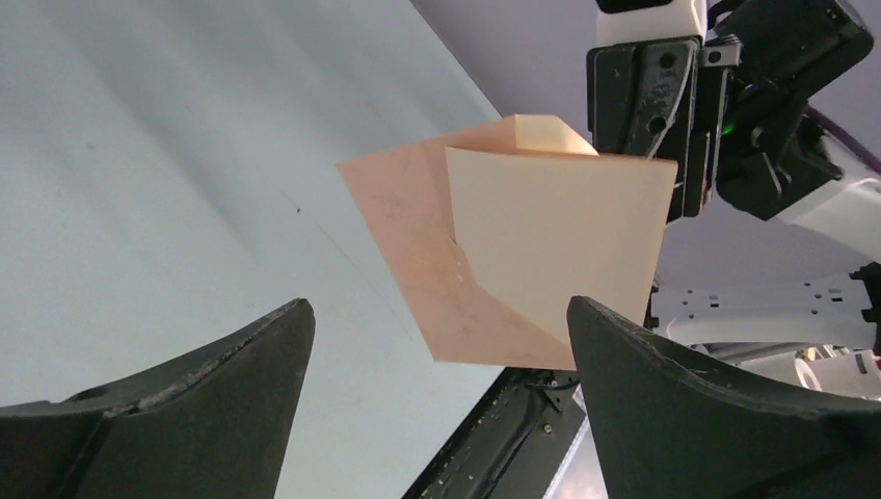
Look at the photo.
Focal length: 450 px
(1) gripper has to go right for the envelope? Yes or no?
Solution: yes
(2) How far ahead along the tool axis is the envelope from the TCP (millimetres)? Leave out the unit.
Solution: 76
